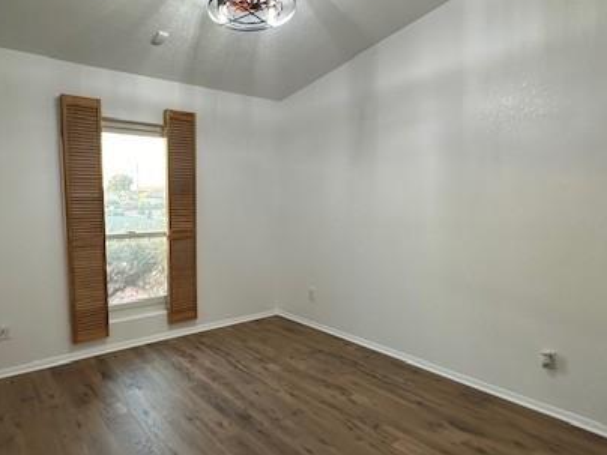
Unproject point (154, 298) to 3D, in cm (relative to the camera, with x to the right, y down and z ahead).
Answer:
(-156, 73, 338)

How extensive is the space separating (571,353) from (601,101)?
1.50 m

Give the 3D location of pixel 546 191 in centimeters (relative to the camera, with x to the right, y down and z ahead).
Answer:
(147, -22, 262)

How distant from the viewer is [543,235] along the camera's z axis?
263 cm

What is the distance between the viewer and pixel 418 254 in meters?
3.20

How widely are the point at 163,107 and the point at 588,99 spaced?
3.13m

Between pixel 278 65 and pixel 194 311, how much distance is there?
8.58 ft

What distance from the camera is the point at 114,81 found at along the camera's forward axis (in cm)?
294

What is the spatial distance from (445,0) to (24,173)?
351 centimetres

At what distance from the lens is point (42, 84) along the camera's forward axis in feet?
8.35

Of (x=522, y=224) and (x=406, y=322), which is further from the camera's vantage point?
(x=406, y=322)

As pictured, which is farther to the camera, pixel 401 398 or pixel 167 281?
pixel 167 281

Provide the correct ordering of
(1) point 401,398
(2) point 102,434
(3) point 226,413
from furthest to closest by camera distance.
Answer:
(1) point 401,398
(3) point 226,413
(2) point 102,434

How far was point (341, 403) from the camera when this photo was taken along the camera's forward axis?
250 centimetres

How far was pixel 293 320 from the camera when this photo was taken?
4.21 meters

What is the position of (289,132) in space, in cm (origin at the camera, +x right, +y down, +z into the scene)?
(-23, -109, 424)

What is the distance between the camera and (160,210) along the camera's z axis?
11.2 ft

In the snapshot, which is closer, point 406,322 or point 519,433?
point 519,433

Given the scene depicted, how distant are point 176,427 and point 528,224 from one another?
2.62 m

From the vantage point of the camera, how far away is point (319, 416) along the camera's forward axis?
231 cm

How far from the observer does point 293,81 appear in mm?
3897

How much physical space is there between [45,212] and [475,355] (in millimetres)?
3550

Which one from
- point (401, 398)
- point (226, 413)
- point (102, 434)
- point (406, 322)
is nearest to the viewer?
point (102, 434)
